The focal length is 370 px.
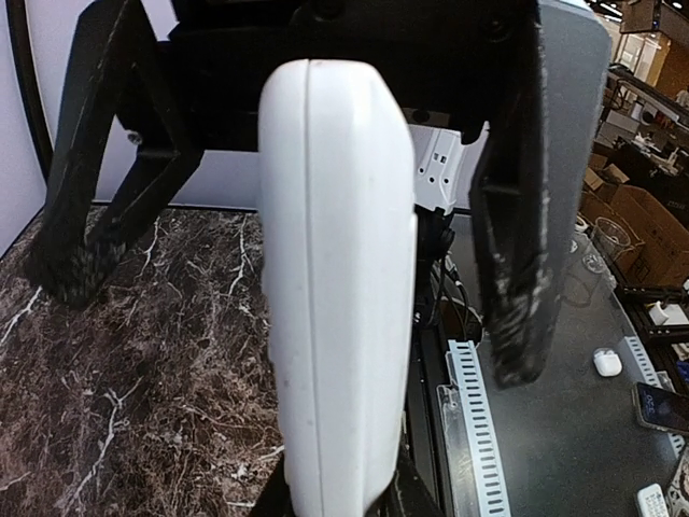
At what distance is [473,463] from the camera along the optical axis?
36.0 cm

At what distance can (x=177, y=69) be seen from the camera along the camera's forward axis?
3.93 inches

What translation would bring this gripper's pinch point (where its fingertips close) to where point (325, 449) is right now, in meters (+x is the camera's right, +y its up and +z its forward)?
(-0.004, 0.025, -0.040)

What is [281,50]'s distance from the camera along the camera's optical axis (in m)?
0.092

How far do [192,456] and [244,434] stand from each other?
0.065 meters

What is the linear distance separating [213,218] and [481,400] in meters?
0.528

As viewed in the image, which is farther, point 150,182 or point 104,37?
point 150,182

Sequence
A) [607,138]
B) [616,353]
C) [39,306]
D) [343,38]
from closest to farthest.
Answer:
[343,38] < [39,306] < [616,353] < [607,138]

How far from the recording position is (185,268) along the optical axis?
1.790ft

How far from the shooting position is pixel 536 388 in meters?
0.440

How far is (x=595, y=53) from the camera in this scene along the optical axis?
55 mm

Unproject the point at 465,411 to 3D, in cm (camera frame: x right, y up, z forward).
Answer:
(16.0, -18.7, 41.0)

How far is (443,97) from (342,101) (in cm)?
7.4

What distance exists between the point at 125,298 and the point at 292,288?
0.539m

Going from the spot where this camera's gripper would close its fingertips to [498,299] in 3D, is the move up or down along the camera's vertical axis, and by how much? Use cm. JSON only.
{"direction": "up", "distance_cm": 4.6}

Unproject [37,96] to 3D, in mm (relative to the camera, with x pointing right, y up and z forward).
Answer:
(-624, 342, 543)

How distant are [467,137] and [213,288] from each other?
47.1 centimetres

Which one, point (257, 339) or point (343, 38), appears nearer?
point (343, 38)

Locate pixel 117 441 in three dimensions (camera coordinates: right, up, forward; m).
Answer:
(-0.246, -0.205, 0.333)

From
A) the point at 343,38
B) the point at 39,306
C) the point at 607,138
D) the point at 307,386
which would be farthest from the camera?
the point at 607,138

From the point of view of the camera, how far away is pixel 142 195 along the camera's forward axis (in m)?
0.097

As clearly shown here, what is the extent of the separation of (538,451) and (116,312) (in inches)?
23.55

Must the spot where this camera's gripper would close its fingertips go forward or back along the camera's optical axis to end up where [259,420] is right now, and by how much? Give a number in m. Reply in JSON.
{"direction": "forward", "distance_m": 0.292}

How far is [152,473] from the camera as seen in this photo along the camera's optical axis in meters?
0.316

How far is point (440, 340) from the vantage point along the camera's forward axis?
0.492m

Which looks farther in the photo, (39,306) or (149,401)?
(39,306)

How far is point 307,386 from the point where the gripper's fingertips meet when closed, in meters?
0.057
